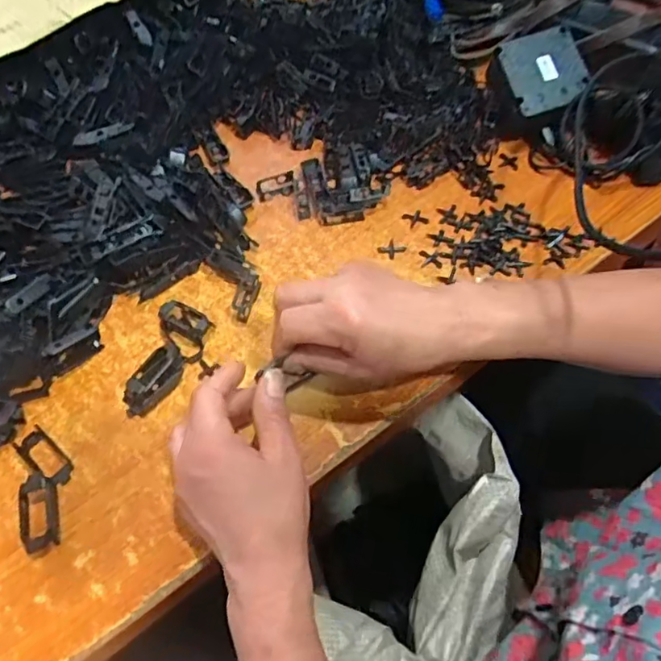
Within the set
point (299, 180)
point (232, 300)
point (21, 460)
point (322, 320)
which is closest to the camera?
point (322, 320)

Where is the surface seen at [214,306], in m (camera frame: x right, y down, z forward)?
(-0.098, -0.020, 0.488)

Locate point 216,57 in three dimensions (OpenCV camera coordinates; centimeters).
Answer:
(-12.5, -29.9, 63.1)

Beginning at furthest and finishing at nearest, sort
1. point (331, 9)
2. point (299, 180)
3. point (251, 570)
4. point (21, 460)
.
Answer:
point (331, 9) > point (299, 180) > point (21, 460) > point (251, 570)

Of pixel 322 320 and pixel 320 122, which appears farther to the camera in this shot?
pixel 320 122

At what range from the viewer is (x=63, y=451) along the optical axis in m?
0.425

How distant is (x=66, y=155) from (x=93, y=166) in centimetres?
7.9

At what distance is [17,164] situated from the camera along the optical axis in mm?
586

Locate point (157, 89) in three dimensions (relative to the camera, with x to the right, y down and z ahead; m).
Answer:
(-0.182, -0.254, 0.608)

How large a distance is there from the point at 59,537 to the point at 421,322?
280 mm

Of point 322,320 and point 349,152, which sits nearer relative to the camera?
point 322,320

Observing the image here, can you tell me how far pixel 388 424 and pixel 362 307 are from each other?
0.336 feet

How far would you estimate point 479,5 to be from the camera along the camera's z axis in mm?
648

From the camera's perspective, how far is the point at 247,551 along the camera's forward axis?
321 mm

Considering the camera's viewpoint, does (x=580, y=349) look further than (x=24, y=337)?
No

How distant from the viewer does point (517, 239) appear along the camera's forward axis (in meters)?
0.497

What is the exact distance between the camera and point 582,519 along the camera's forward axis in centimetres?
54.5

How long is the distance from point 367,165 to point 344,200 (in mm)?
48

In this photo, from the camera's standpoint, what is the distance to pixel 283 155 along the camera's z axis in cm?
59.2

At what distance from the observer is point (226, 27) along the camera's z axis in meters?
0.659

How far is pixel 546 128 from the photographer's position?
0.538 m

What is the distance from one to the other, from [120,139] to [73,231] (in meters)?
0.127

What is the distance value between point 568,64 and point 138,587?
1.850ft
